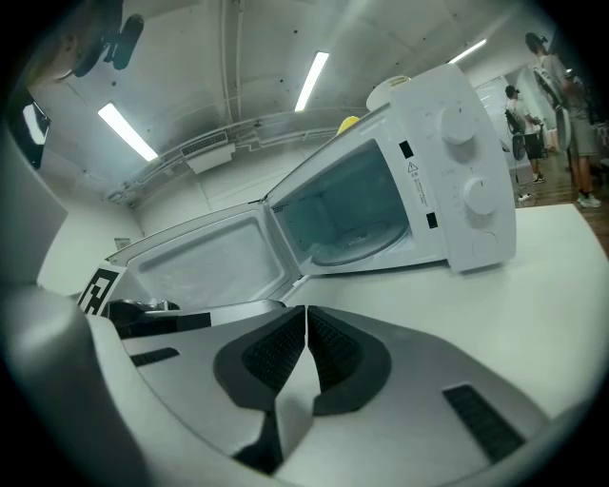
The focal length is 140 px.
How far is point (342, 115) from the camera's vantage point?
315.6 cm

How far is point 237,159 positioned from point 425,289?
3811 millimetres

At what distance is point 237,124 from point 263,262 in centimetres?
300.2

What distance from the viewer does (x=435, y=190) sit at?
0.141m

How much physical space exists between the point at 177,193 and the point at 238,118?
2.111 m

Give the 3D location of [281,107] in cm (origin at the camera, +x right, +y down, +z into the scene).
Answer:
(-57.1, -292.7, 247.3)

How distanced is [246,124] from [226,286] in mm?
3221

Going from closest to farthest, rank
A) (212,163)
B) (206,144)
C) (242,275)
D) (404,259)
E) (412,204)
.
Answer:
1. (412,204)
2. (404,259)
3. (242,275)
4. (206,144)
5. (212,163)

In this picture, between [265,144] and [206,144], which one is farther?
[265,144]

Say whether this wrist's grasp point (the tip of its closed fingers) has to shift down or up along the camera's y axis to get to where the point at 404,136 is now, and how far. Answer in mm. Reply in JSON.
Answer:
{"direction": "up", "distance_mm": 185}

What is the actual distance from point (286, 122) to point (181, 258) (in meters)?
3.605

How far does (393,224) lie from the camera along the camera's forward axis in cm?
33.9

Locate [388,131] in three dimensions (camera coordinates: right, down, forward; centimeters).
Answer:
(10.8, -14.3, 14.9)

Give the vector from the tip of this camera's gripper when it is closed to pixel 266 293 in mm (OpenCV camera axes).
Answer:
(-83, 68, 199)

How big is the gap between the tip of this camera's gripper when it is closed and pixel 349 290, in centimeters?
18.4

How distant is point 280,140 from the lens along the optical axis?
9.478 feet

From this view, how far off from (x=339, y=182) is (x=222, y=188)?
326.9 cm

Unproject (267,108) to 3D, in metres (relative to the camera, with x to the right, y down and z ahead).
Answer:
(-0.842, -2.812, 2.396)

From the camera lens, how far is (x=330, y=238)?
506 mm

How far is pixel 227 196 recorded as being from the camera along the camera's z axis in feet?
9.525

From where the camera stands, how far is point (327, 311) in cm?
9.4

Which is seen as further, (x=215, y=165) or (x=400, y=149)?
(x=215, y=165)

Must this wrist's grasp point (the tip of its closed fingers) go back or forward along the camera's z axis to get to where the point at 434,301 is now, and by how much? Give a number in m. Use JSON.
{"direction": "forward", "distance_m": 0.032}

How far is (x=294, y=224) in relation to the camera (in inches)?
16.08

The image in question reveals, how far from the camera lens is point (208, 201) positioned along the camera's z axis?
2.778m

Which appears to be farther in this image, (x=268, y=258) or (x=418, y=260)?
(x=268, y=258)

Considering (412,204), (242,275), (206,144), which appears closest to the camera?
(412,204)
